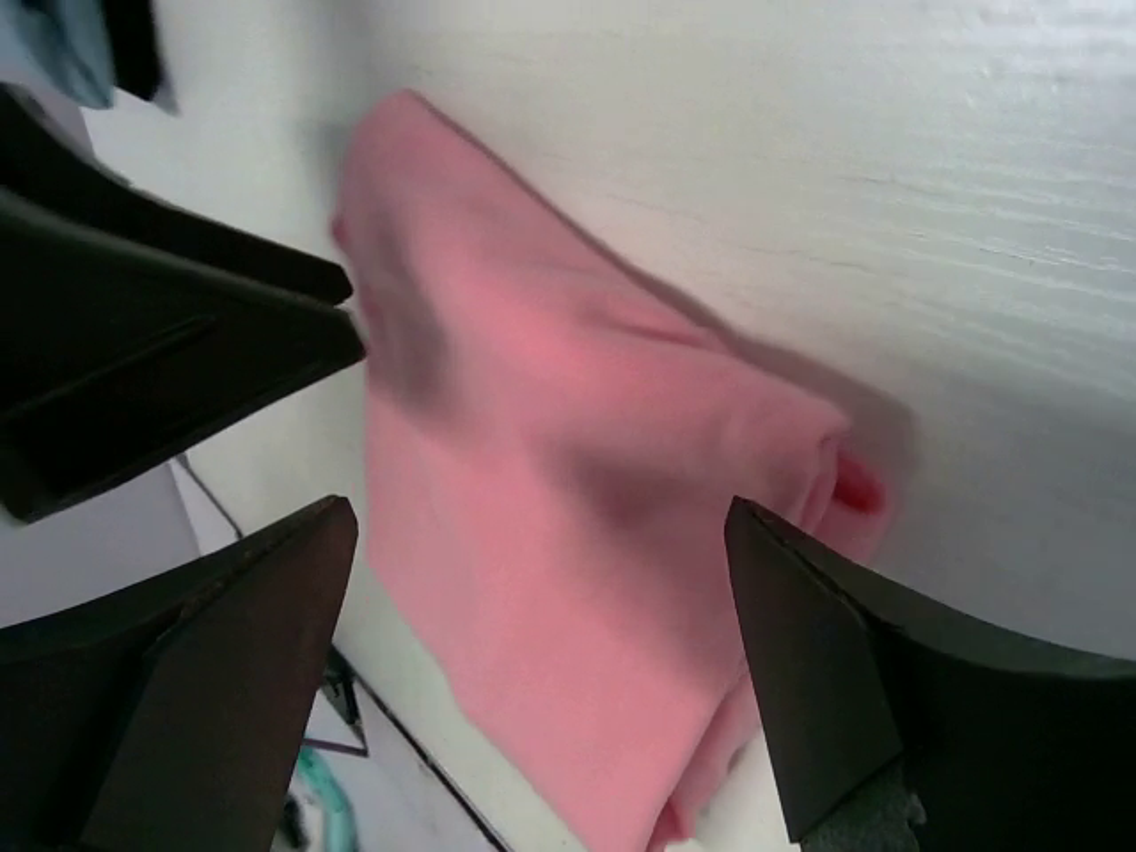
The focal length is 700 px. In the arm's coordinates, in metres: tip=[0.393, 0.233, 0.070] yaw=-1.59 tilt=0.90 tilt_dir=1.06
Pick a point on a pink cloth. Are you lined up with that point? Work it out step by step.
Pink cloth: pixel (565, 435)
Going straight down, the gripper lands at: (650, 458)
Offset right in the picture: about -0.026 m
Offset up in the picture: about -0.003 m
Picture right, in the arm's axes = (cos(yaw), sin(yaw)) = (cos(-1.59), sin(-1.59)) = (-0.019, -1.000)
Picture up, in the arm's axes = (-sin(yaw), cos(yaw)) = (1.000, -0.019)
Move = offset right * picture right + offset up * picture up = -0.026 * (-0.019, -1.000) + (-0.003) * (1.000, -0.019) = (-0.003, 0.026) m
Goal = tip + move = (0.393, 0.233) + (-0.003, 0.026) = (0.390, 0.259) m
Distance to move = sqrt((-0.003)^2 + 0.026^2) = 0.026 m
Lined up (within 0.02 m)? 0.026 >= 0.02, so no
